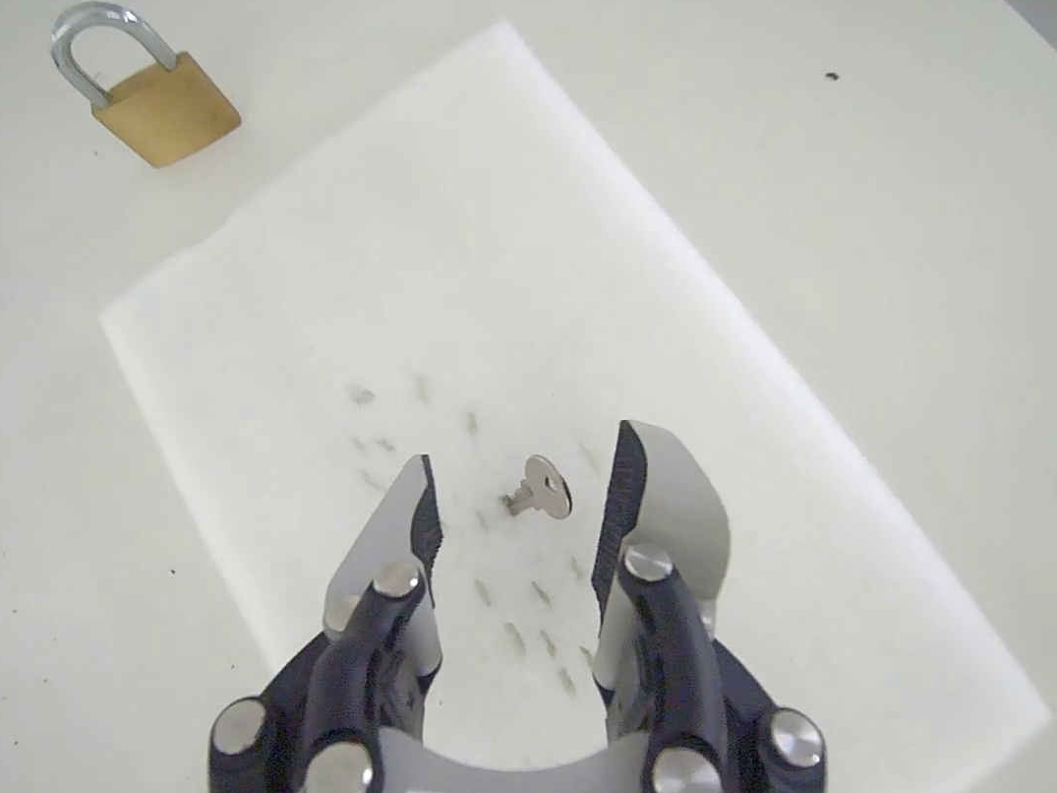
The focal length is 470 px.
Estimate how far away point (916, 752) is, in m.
0.121
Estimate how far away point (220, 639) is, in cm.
16.0
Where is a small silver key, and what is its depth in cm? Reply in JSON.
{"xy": [540, 490], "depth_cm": 14.7}
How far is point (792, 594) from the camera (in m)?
0.131
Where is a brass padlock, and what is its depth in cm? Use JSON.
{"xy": [155, 99], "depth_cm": 17.0}
